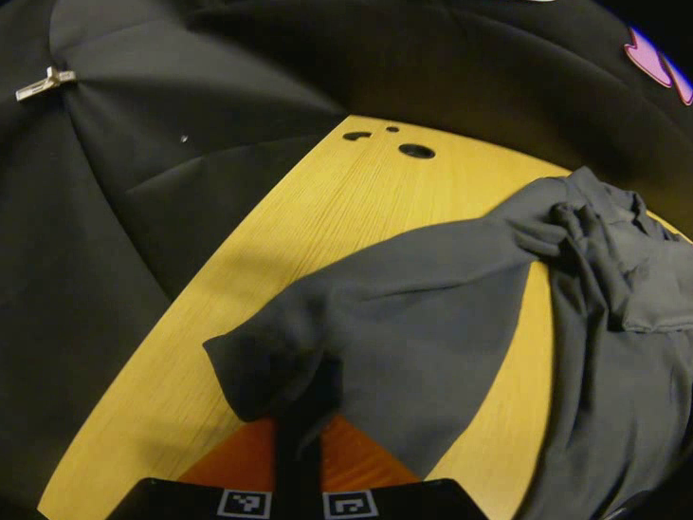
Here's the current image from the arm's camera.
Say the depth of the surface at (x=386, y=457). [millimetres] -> 88
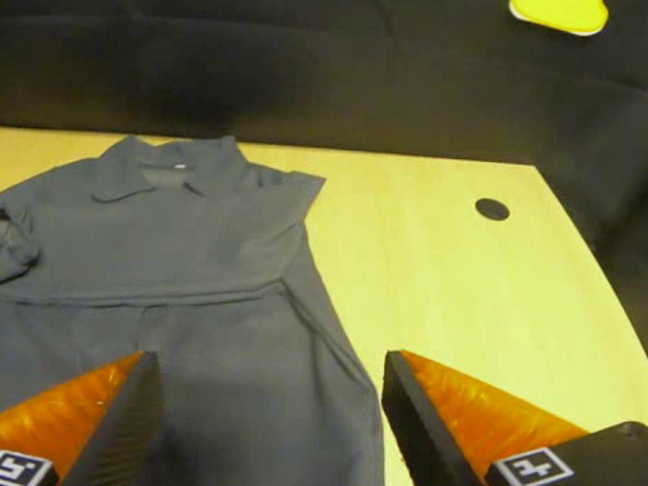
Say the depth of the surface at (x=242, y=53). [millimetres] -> 530
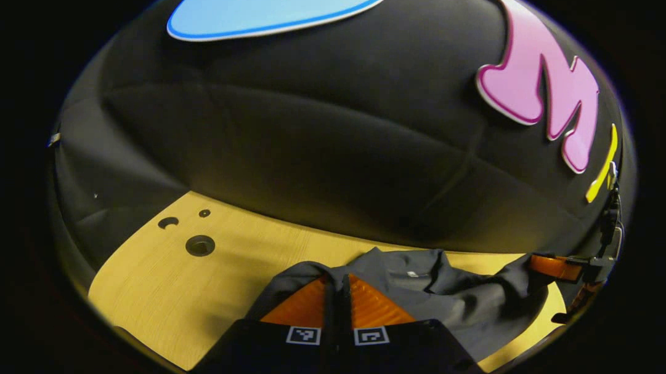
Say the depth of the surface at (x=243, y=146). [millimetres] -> 234
